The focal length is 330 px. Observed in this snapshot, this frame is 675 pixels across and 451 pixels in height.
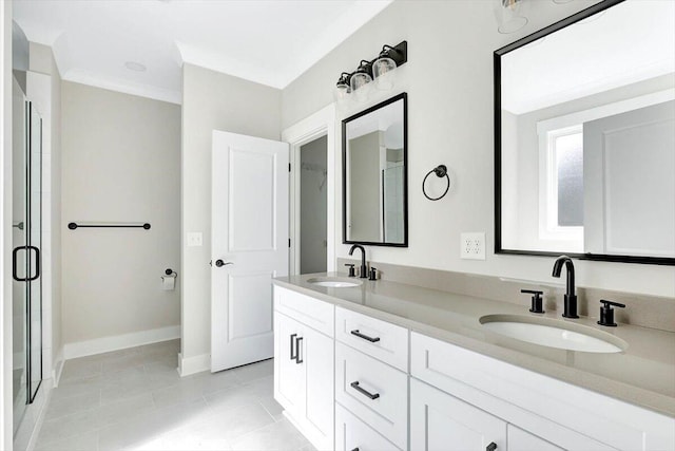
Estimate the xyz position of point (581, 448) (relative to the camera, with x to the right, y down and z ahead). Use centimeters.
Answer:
(52, 48, 70)

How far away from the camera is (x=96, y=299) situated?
3113 mm

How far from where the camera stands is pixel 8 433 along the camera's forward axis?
1.19 meters

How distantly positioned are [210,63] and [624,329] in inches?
124

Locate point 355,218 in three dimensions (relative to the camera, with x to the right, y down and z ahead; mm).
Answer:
(129, -52, 2277)

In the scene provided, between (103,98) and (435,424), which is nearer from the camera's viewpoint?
(435,424)

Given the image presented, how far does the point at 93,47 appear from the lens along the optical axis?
8.58ft

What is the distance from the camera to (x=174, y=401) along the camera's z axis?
2.21 m

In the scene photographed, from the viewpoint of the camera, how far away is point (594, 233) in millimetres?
1135

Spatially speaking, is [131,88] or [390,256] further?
[131,88]

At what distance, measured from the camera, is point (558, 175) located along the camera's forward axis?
1.22m

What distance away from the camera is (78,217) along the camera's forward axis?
3.02m

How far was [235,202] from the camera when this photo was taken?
2.72 m

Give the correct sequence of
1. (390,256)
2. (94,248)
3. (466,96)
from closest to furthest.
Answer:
1. (466,96)
2. (390,256)
3. (94,248)

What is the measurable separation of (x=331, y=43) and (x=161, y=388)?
286 centimetres

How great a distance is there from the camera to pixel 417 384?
3.59ft

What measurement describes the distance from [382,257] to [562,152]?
1106mm

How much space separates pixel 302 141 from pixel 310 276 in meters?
1.36

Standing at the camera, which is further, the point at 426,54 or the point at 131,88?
the point at 131,88

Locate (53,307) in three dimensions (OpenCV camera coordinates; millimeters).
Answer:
(-2202, 637, 2521)

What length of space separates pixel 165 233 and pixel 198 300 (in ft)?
3.71

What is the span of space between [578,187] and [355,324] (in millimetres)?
991

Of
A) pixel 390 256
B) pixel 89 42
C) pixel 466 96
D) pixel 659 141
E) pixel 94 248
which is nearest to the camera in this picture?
pixel 659 141
